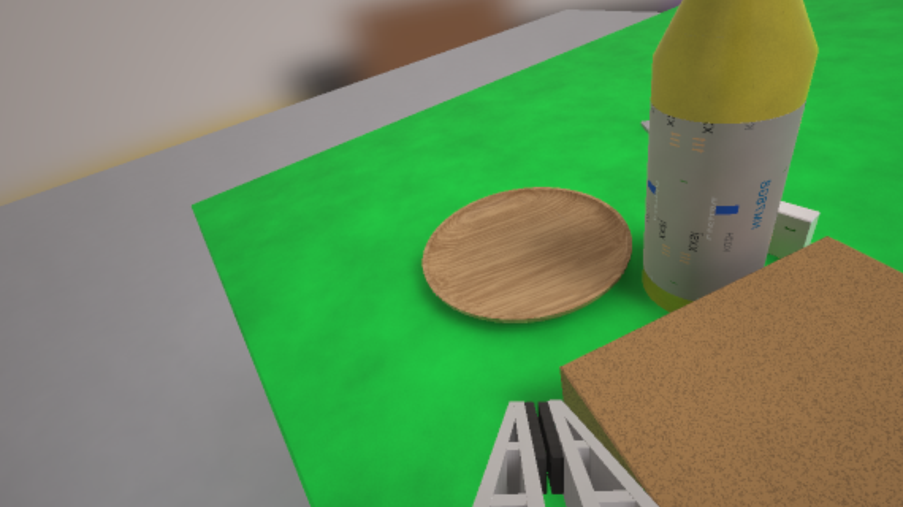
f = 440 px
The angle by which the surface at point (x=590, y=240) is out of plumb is 90°.
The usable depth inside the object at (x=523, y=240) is 1 cm.
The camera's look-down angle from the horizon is 37°.
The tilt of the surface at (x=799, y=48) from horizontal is 64°.
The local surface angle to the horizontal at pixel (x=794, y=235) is 90°.
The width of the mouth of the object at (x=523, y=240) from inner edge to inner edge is 14 cm.
